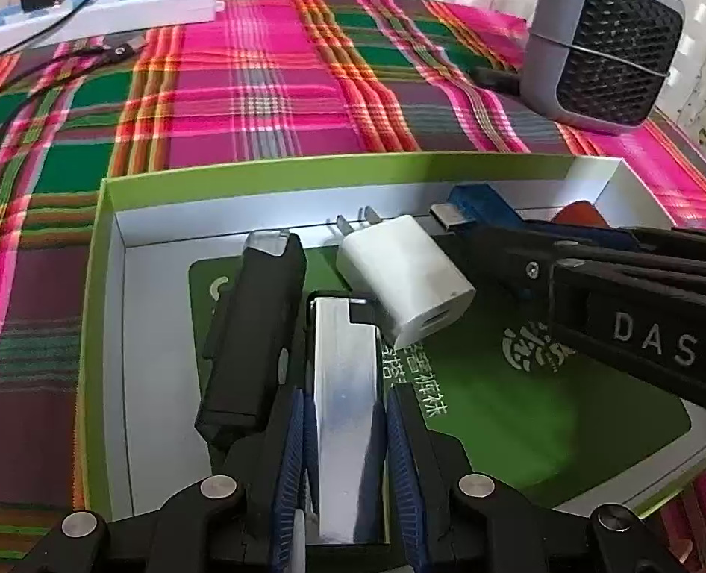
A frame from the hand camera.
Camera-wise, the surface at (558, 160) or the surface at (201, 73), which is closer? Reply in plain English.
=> The surface at (558, 160), by the look of it.
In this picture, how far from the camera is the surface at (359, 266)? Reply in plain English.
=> 0.152 m or so.
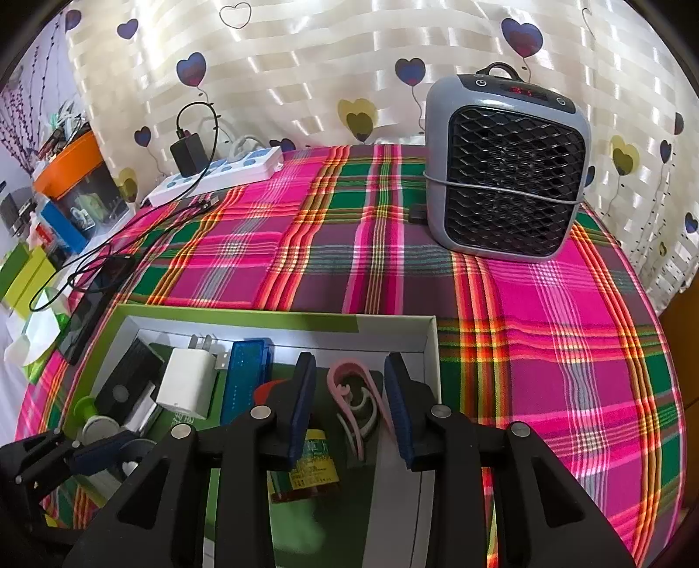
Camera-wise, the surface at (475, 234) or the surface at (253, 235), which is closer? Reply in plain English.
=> The surface at (475, 234), by the look of it.
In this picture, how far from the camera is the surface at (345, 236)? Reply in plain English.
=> 0.221 m or so.
